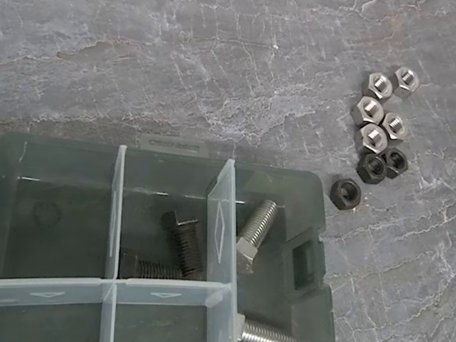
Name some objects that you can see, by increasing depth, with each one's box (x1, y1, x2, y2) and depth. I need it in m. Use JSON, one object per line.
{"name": "black metal bolt", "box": [161, 211, 205, 280], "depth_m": 0.301}
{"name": "silver metal bolt", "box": [235, 200, 279, 274], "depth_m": 0.316}
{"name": "black hex nut", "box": [329, 178, 362, 210], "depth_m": 0.375}
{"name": "black hex nut", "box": [357, 152, 387, 185], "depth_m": 0.391}
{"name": "silver hex nut", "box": [359, 123, 389, 154], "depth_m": 0.400}
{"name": "silver hex nut", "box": [355, 96, 385, 124], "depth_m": 0.412}

